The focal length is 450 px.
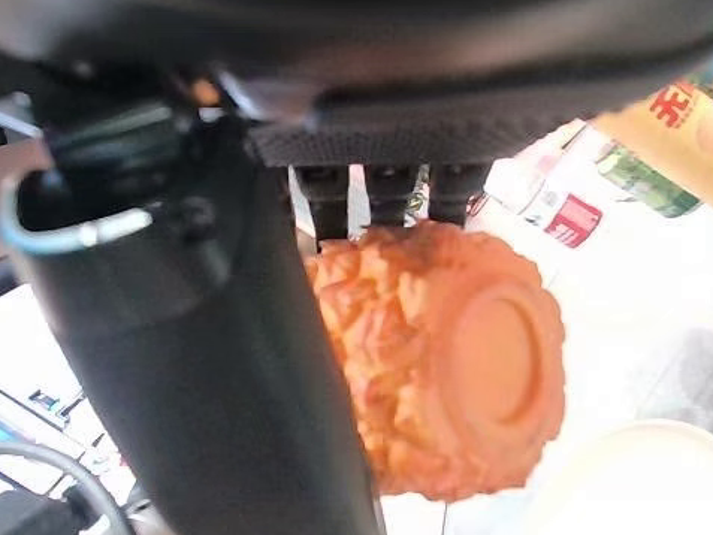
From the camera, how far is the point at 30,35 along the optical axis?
4.8 cm

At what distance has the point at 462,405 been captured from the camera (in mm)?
109

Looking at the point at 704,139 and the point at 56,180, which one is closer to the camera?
the point at 56,180

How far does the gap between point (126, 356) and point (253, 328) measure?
0.055ft

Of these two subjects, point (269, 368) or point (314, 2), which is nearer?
point (314, 2)

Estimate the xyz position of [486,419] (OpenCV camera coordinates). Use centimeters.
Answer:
(3.2, 3.8, 11.1)

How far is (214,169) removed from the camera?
56mm

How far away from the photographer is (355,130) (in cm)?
6.5

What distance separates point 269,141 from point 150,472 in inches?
2.19

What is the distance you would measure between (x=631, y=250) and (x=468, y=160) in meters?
0.523

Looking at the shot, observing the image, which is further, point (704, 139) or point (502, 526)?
point (502, 526)

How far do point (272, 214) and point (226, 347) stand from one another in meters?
0.020

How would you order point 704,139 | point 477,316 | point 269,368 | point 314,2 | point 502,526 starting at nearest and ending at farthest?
point 314,2
point 269,368
point 477,316
point 704,139
point 502,526

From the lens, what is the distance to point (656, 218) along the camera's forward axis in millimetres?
509

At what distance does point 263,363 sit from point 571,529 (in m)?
0.385

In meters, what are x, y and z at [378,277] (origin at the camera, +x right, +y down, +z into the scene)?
(0.005, 0.003, 0.117)

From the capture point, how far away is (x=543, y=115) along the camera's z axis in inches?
2.37

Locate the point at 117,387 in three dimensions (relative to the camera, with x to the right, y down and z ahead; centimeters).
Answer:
(-3.3, 1.7, 6.1)

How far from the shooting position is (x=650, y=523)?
11.60 inches

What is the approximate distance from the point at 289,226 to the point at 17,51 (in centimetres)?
3.8

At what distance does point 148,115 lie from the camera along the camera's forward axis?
0.168 ft

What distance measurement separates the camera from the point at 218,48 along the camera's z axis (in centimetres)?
4.8

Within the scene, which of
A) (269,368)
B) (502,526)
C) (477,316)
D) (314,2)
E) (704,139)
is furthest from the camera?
(502,526)
